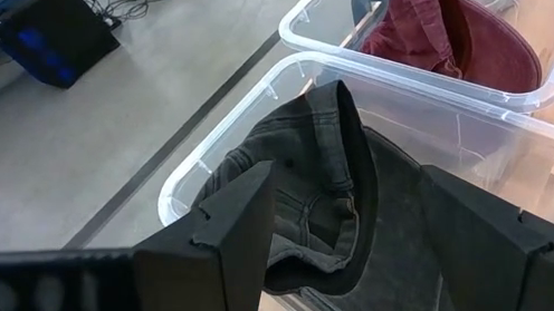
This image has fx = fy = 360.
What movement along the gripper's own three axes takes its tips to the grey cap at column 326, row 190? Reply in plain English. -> 0.003 m left, 0.118 m down and 0.186 m forward, gripper frame.
